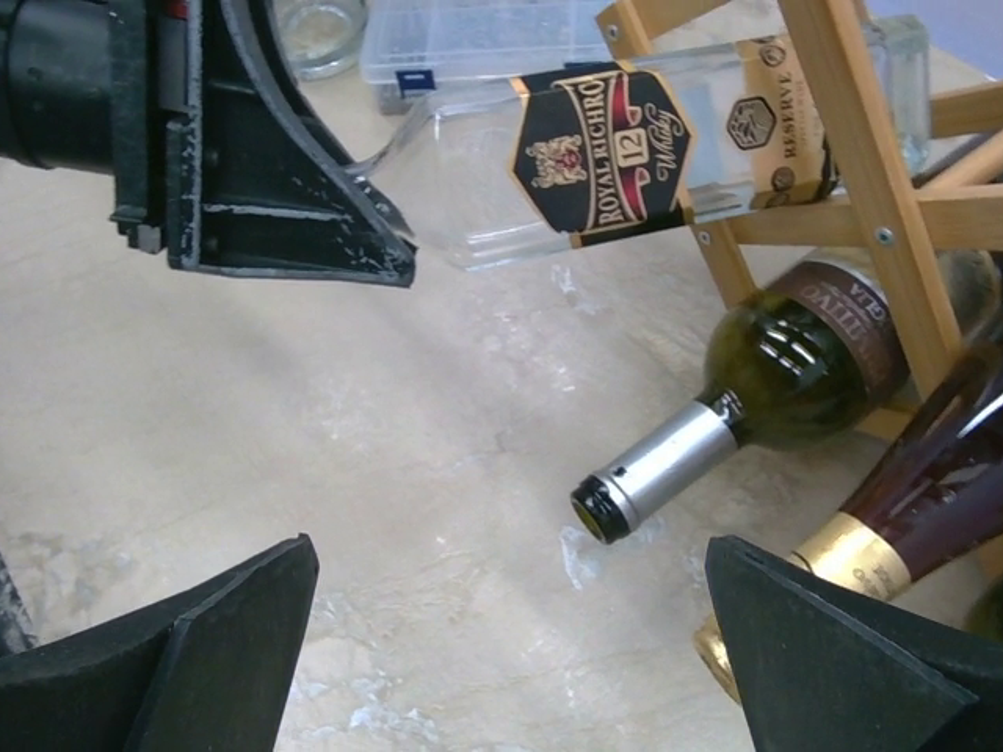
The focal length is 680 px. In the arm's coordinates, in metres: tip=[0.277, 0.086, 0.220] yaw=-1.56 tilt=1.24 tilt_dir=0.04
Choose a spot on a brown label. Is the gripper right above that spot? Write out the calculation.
Brown label: pixel (604, 132)
Where the gripper would land: (547, 665)
Gap right in the image ≈ 0.032 m
Gap up in the image ≈ 0.156 m
Image right, in the arm's axes = (cos(yaw), sin(yaw)) = (cos(-1.56), sin(-1.56)) = (0.011, -1.000)
Image up, in the arm's axes = (-sin(yaw), cos(yaw)) = (1.000, 0.011)
Move = gap right × image right + gap up × image up = 0.032 × (0.011, -1.000) + 0.156 × (1.000, 0.011) = (0.156, -0.030) m
Goal = tip + move = (0.277, 0.086) + (0.156, -0.030) = (0.433, 0.056) m
Length of the move = √(0.156² + (-0.030)²) = 0.159 m
Lined up (within 0.02 m)? 0.159 ≥ 0.02, so no
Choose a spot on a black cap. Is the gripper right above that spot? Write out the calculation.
Black cap: pixel (599, 513)
Where the gripper would land: (547, 665)
Gap right in the image ≈ 0.026 m
Gap up in the image ≈ 0.047 m
Image right, in the arm's axes = (cos(yaw), sin(yaw)) = (cos(-1.56), sin(-1.56)) = (0.011, -1.000)
Image up, in the arm's axes = (-sin(yaw), cos(yaw)) = (1.000, 0.011)
Move = gap right × image right + gap up × image up = 0.026 × (0.011, -1.000) + 0.047 × (1.000, 0.011) = (0.047, -0.025) m
Goal = tip + move = (0.277, 0.086) + (0.047, -0.025) = (0.324, 0.061) m
Length of the move = √(0.047² + (-0.025)²) = 0.053 m
Lined up (within 0.02 m)? 0.053 ≥ 0.02, so no
